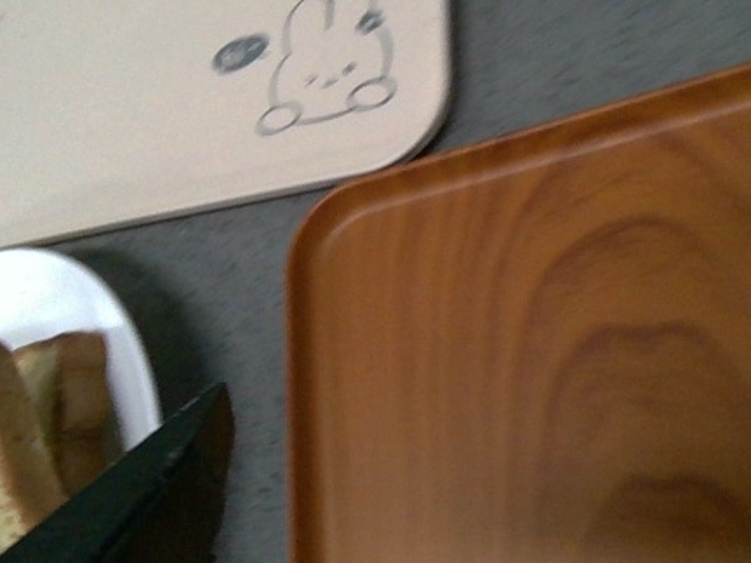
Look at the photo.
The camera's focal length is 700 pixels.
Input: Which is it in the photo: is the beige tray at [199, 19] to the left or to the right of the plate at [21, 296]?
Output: right
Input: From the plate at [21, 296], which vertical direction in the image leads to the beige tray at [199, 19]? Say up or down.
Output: up
